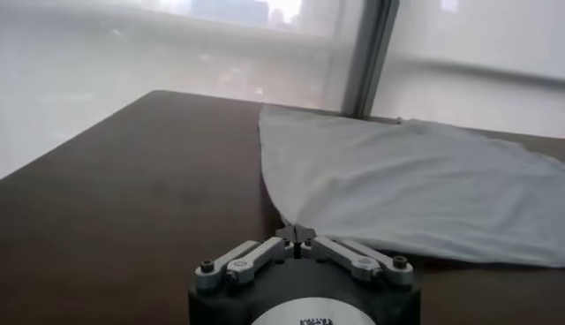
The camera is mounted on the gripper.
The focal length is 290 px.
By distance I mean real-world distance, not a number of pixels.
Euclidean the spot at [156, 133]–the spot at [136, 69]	46.2 cm
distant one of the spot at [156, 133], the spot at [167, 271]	the spot at [156, 133]
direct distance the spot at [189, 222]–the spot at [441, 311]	21.7 cm
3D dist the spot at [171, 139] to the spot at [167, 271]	25.0 cm
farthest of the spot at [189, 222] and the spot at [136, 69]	the spot at [136, 69]
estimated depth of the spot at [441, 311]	21.3 cm
